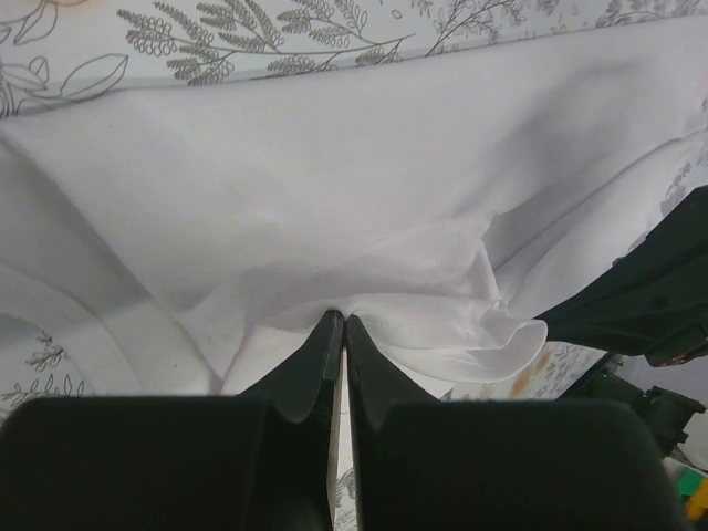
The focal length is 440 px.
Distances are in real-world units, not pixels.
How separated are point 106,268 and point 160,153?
0.042 metres

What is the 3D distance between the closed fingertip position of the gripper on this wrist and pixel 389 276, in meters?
0.087

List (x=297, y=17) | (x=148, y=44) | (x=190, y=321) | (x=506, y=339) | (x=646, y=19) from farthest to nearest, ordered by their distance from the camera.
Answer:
(x=646, y=19), (x=506, y=339), (x=190, y=321), (x=297, y=17), (x=148, y=44)

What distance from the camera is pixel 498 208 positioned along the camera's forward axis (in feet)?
0.866

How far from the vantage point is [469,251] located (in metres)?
0.258

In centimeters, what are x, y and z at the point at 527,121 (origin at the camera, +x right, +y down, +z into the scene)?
(11.0, -9.0, 26.0)

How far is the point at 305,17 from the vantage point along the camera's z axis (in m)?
0.150

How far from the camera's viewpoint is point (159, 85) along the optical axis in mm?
131

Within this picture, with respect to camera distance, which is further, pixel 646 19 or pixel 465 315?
pixel 646 19

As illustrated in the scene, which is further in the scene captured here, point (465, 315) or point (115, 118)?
point (465, 315)

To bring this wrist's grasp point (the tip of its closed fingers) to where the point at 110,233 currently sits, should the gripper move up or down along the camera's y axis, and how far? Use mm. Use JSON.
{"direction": "up", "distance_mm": 29}

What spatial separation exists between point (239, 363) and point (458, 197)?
0.479ft

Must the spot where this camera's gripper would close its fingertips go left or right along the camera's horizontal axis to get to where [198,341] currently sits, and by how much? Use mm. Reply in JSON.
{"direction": "left", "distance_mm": 58}

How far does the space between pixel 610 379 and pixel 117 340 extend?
69.7cm

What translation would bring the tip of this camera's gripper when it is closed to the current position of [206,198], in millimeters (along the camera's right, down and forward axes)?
(-48, -43, 5)

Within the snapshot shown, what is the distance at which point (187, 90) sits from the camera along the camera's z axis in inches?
5.36

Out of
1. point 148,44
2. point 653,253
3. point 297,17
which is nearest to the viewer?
point 148,44

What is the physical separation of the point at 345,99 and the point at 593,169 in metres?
0.267

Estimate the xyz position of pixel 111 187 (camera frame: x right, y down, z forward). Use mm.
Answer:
(-73, -25, 134)

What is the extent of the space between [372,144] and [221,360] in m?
0.114

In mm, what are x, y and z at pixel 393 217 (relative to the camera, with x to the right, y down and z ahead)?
(24, -26, 218)

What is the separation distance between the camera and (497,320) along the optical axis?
0.231 metres

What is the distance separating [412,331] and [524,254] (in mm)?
156

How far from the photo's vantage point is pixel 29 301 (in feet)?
0.434

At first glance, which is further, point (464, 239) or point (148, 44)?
point (464, 239)

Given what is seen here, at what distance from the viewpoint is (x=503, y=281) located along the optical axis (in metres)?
0.307

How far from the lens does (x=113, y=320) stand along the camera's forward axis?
0.152 m
